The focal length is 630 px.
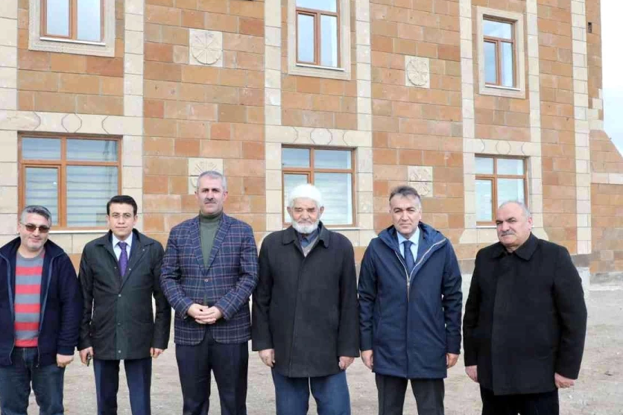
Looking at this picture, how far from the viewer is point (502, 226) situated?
11.9 ft

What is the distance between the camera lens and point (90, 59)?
1021 centimetres

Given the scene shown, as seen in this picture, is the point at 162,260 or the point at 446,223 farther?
the point at 446,223

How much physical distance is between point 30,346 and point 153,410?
6.91 feet

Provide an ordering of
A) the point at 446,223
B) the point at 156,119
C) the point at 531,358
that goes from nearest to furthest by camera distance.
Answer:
the point at 531,358 → the point at 156,119 → the point at 446,223

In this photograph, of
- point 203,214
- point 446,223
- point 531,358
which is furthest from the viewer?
point 446,223

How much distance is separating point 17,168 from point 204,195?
22.8ft

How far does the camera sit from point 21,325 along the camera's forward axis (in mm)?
3824

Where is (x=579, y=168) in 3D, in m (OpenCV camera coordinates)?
(6.13, -0.88, 14.62)

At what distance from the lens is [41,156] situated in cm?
1008

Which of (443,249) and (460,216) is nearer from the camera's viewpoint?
(443,249)

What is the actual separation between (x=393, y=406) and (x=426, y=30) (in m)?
10.3

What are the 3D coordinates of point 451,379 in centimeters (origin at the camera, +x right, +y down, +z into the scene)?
(155, 191, 703)

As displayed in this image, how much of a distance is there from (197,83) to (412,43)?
4.50 meters

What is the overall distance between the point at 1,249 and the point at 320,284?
1962 millimetres

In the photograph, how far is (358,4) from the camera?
12218 millimetres

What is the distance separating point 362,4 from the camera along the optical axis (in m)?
12.3

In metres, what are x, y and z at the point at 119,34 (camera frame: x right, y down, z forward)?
(-3.15, -2.84, 10.41)

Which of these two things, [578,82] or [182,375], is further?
[578,82]

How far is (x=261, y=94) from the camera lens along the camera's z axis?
1130 centimetres

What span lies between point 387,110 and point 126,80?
4.93 meters

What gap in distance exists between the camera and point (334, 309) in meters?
3.95

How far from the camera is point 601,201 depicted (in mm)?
15306
